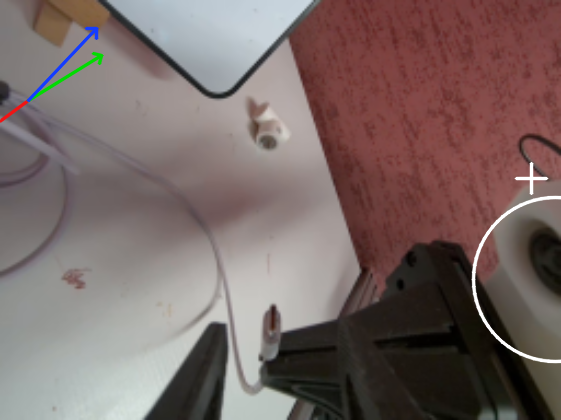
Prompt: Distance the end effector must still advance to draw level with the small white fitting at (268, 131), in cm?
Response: 35.4 cm

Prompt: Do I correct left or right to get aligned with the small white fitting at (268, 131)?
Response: left

